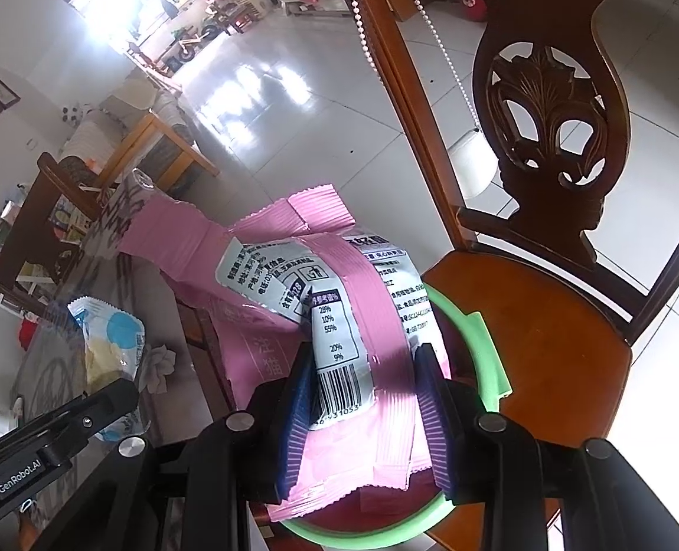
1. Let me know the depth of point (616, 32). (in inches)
40.0
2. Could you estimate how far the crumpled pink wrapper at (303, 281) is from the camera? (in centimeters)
11.2
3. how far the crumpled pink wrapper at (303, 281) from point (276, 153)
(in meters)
1.857
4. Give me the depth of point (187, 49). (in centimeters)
416.2
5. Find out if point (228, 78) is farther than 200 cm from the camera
yes
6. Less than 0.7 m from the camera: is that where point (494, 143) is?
yes
